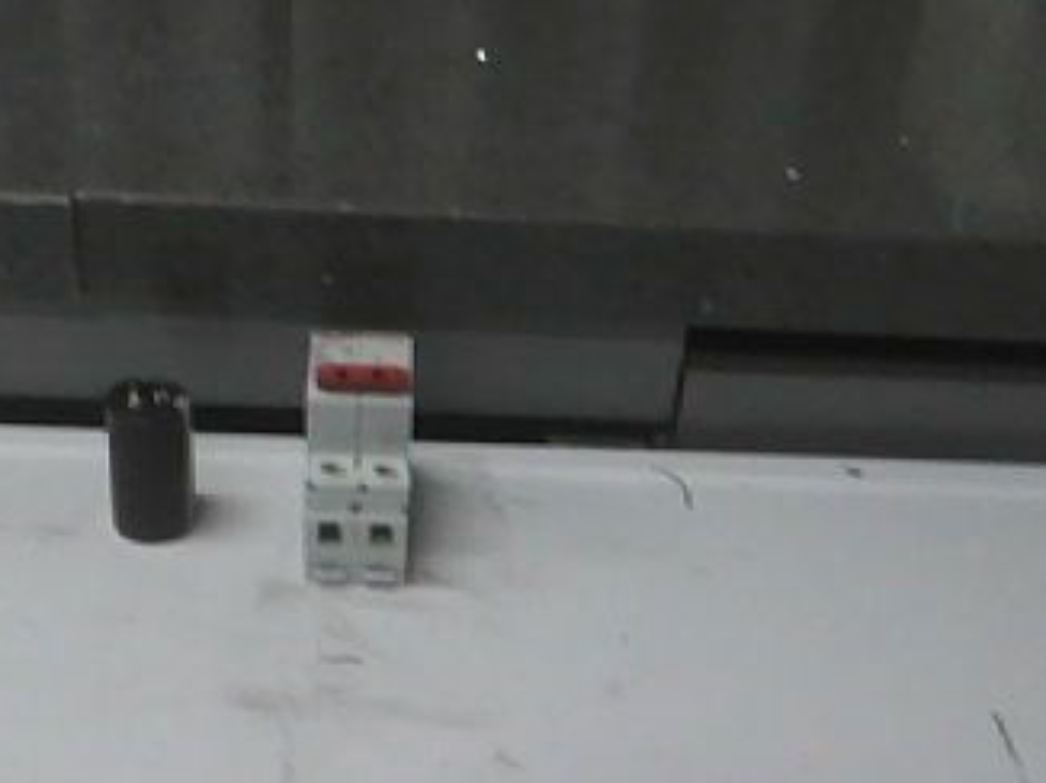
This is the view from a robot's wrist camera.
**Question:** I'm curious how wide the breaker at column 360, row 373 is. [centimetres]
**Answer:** Best guess: 3.3 centimetres.

